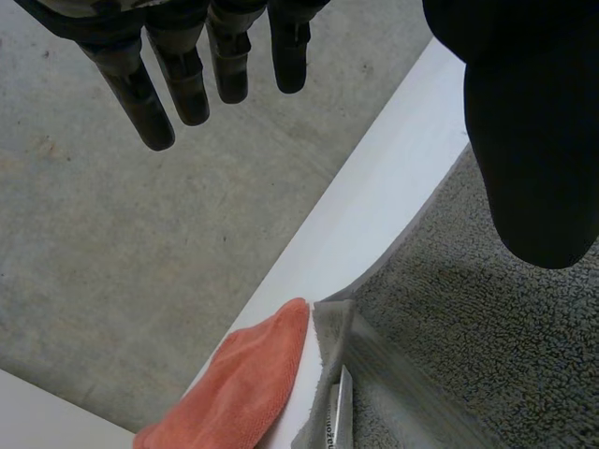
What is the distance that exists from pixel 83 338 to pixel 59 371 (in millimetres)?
64

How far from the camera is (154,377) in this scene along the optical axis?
0.632 meters

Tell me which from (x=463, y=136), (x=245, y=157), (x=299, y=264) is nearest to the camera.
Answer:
(x=463, y=136)

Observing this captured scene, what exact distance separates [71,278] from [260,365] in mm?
395

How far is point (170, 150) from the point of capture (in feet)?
2.023

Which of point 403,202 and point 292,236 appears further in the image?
point 292,236

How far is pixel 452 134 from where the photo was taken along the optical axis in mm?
385

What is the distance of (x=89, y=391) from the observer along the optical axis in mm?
605

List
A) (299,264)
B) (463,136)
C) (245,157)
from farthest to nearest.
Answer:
(245,157) → (299,264) → (463,136)

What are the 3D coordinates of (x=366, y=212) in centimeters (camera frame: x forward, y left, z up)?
(45.2, -8.1, 1.8)

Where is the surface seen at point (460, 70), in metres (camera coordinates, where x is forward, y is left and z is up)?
(0.483, -0.212, 0.208)

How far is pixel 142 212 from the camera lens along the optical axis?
61.2 centimetres

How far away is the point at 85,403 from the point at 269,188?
0.475 meters

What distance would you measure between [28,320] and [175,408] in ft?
1.131

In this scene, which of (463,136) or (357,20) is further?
(357,20)

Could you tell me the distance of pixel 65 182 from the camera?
57.7 centimetres

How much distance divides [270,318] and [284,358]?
0.104 meters

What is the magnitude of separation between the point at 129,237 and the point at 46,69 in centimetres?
28.5

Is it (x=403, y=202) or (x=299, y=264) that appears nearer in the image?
(x=403, y=202)

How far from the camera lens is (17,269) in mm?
567

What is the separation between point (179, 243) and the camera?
0.630 meters

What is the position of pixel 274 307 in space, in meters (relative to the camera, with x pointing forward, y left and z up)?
(0.518, 0.036, -0.112)

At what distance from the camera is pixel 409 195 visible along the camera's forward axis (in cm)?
38.4
